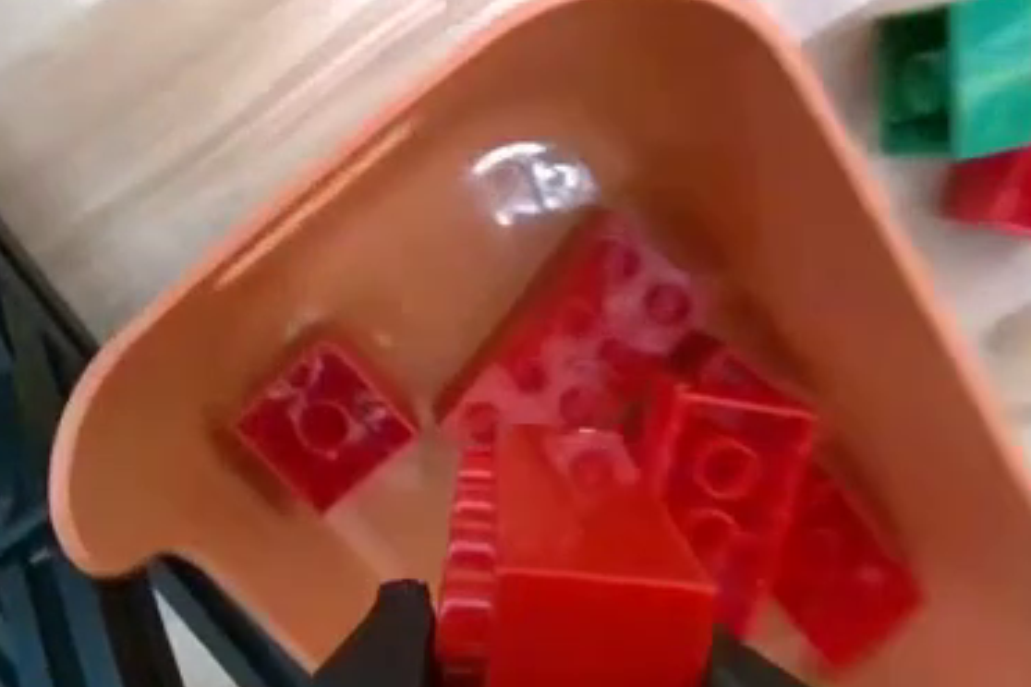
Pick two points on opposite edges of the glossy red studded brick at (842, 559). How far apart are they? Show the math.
Actual size: about 3.2 cm
Edge pixels: (784, 609), (877, 530)
Apparent size = sqrt((877 - 784)^2 + (609 - 530)^2) = 122 px
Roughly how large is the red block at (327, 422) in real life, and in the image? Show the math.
Actual size: about 3.1 cm
Edge pixels: (275, 475), (373, 377)
Apparent size = sqrt((373 - 275)^2 + (475 - 377)^2) = 139 px
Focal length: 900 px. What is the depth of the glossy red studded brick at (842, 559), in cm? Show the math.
Depth = focal length * actual size / apparent size = 900 * 3.2 / 122 = 23.6 cm
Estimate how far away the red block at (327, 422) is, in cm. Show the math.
Depth = focal length * actual size / apparent size = 900 * 3.1 / 139 = 20.1 cm
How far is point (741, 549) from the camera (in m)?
0.195
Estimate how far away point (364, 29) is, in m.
0.198
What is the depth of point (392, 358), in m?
0.222
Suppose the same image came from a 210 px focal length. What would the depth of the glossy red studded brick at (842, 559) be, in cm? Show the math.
Depth = focal length * actual size / apparent size = 210 * 3.2 / 122 = 5.5 cm
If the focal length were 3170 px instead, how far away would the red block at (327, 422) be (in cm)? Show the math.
Depth = focal length * actual size / apparent size = 3170 * 3.1 / 139 = 70.7 cm
